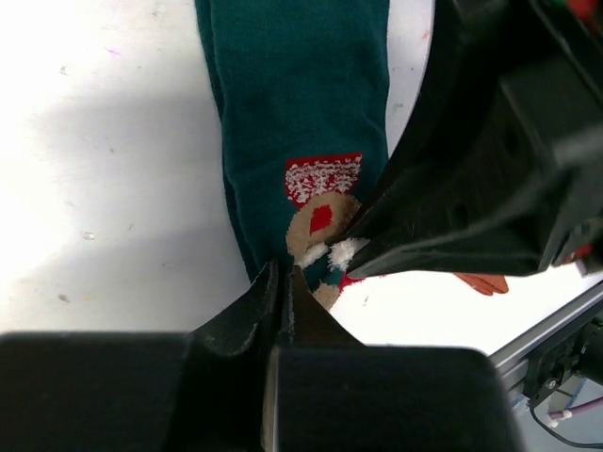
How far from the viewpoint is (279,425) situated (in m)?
0.030

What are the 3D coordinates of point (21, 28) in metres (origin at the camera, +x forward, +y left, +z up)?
(0.106, 0.081, 0.058)

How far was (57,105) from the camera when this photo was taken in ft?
0.378

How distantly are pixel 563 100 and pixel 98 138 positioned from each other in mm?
130

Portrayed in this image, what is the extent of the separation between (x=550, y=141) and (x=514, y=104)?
11mm

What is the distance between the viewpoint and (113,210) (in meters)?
0.132

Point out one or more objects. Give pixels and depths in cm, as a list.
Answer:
- fuzzy bear motif (320, 221): 16.6 cm
- dark green sock (301, 123): 15.3 cm

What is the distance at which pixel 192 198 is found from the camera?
5.75 inches

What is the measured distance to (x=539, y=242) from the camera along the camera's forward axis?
11.7 cm

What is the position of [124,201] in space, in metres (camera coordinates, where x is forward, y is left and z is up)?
(0.133, 0.064, 0.010)

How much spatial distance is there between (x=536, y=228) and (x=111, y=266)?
14.5 cm

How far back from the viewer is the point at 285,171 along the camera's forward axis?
0.154 metres

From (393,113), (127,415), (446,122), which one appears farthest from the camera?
(393,113)

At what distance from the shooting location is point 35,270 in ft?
0.408

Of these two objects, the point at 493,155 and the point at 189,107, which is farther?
the point at 189,107

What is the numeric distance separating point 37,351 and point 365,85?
0.162 meters

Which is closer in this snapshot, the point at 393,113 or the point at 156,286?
the point at 156,286

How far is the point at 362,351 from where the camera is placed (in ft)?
0.108
